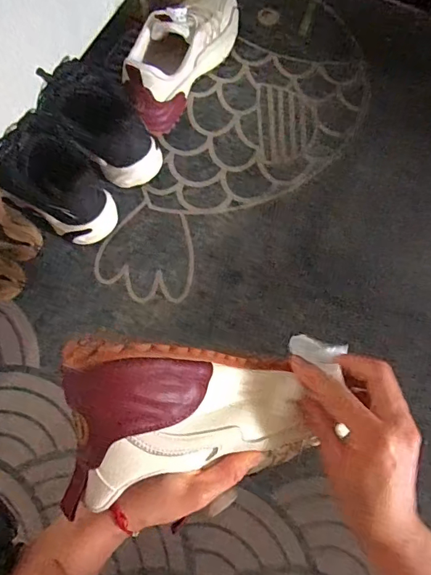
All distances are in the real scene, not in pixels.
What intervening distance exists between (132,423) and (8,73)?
1.451ft

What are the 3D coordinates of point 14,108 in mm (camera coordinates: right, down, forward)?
(-242, -215, 543)

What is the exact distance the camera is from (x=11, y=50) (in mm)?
503

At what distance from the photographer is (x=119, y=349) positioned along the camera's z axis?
0.277 metres

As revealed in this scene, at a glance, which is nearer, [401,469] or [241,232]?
[401,469]

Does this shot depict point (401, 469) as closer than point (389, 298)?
Yes

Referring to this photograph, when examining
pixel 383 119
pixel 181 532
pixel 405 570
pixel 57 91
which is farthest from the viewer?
pixel 383 119

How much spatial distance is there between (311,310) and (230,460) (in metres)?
0.335

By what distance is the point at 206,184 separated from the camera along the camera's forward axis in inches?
26.85

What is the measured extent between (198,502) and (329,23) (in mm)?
813

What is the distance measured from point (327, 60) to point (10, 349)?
680 millimetres

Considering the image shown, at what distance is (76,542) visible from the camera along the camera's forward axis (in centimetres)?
30.5

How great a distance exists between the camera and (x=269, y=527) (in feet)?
1.752

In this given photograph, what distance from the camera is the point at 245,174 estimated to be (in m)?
0.687

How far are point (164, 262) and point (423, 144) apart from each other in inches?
17.54

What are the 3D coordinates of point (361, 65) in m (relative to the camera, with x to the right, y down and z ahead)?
(0.245, -0.374, 0.768)

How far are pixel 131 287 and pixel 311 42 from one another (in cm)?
53.2

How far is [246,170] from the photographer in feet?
2.262

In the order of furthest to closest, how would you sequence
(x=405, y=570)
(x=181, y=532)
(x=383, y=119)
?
1. (x=383, y=119)
2. (x=181, y=532)
3. (x=405, y=570)

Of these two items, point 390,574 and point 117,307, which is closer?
point 390,574

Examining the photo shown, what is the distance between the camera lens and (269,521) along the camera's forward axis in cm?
53.5

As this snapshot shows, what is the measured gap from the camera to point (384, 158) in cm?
70.4

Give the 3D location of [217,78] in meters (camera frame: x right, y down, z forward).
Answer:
(0.003, -0.339, 0.738)
